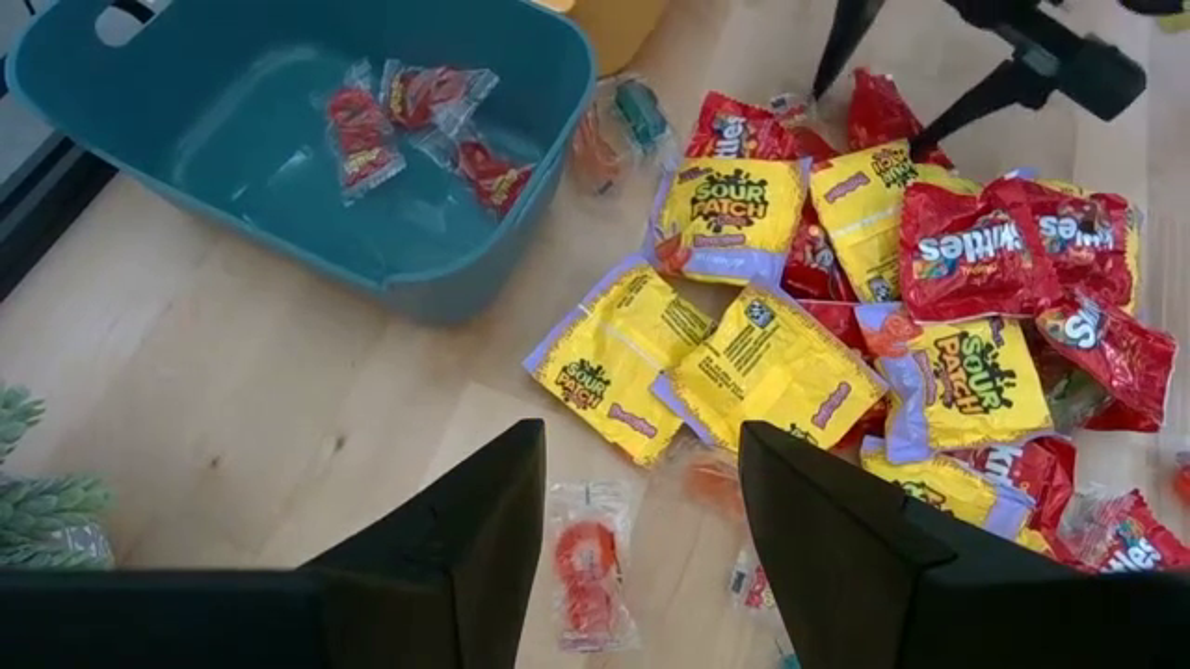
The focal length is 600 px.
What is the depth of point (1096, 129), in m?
0.385
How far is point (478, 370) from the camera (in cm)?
28.0
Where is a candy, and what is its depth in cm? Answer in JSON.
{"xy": [969, 400], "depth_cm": 26.5}
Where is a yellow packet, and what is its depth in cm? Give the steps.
Location: (629, 331)
Edges: (584, 417), (686, 301)
Apparent size = √((686 - 584)² + (417 - 301)²) = 154 px
True size ≈ 7.5 cm
Distance = focal length · true size / apparent size = 600 · 7.5 / 154 = 29.2 cm
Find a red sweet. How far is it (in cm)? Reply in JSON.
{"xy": [1125, 352], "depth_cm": 27.6}
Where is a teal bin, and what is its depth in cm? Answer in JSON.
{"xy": [183, 103], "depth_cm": 29.4}
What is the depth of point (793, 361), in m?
0.271
